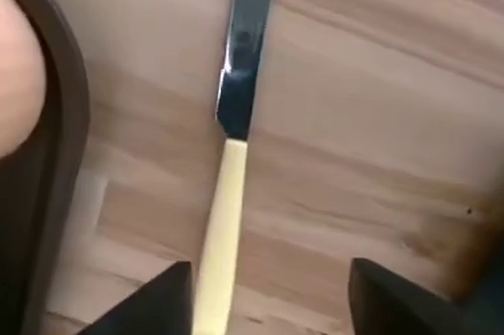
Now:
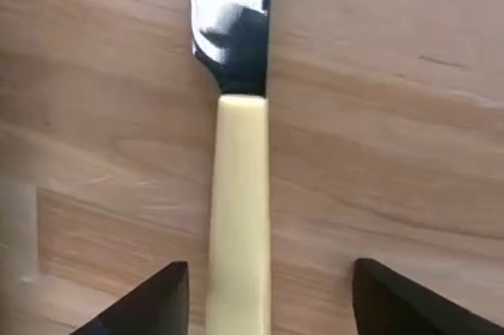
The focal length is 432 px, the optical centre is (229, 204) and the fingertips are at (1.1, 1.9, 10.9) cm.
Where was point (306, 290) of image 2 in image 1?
[258, 246]
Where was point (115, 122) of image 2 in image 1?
[164, 147]
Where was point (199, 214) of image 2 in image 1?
[201, 200]
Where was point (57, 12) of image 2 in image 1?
[141, 89]
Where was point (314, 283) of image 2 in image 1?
[261, 242]
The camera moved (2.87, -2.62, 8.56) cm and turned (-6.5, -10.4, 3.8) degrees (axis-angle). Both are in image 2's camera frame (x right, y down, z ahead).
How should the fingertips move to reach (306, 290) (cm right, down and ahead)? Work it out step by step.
In image 1: (258, 246)
Lens distortion: small
With the camera's turn undone = (258, 246) rotated by (6.5, 10.4, -3.8) degrees = (340, 193)
Disparity in y = 193 - 290 = -97 px
Pixels from centre = 193 - 204 = -11 px
Depth = (focal length × move down - pixels from centre × move ahead) / disparity = (432 × (-2.62) - (-11) × 8.56) / (-97) = (-1131.84 - (-94.16)) / (-97) = -1037.68 / (-97) = 10.7 cm
Right of the camera = (x - centre x) × depth / focal length = (306 - 229) × 10.7 / 432 = 1.9 cm
Down from the camera = (y - centre y) × depth / focal length = (290 - 204) × 10.7 / 432 = 2.1 cm
Offset = (right, down, depth) - fingertips = (1.9, 2.1, 10.7) - (1.1, 1.9, 10.9) = (0.8, 0.2, -0.2) cm
Would the fingertips close on that exact spot? yes
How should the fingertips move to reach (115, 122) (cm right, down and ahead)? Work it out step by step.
In image 1: (164, 147)
Lens distortion: small
With the camera's turn undone = (164, 147) rotated by (6.5, 10.4, -3.8) degrees = (237, 99)
Disparity in x = 237 - 115 = 122 px
Pixels from centre = 237 - 229 = 8 px
Depth = (focal length × move right - pixels from centre × move ahead) / disparity = (432 × 2.87 - 8 × 8.56) / 122 = (1239.84 - 68.48) / 122 = 1171.36 / 122 = 9.6 cm
Right of the camera = (x - centre x) × depth / focal length = (115 - 229) × 9.6 / 432 = -2.5 cm
Down from the camera = (y - centre y) × depth / focal length = (122 - 204) × 9.6 / 432 = -1.8 cm
Offset = (right, down, depth) - fingertips = (-2.5, -1.8, 9.6) - (1.1, 1.9, 10.9) = (-3.6, -3.7, -1.3) cm
Would the fingertips close on that exact spot? no
